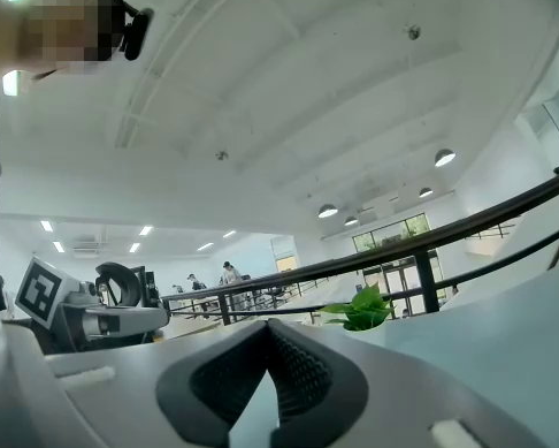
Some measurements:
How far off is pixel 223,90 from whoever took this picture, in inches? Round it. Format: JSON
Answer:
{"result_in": 85}
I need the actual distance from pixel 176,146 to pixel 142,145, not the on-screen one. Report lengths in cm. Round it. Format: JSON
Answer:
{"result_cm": 62}
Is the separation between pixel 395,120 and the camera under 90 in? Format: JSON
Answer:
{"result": false}
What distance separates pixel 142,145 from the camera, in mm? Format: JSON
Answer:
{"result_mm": 2396}
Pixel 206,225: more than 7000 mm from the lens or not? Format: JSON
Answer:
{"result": false}
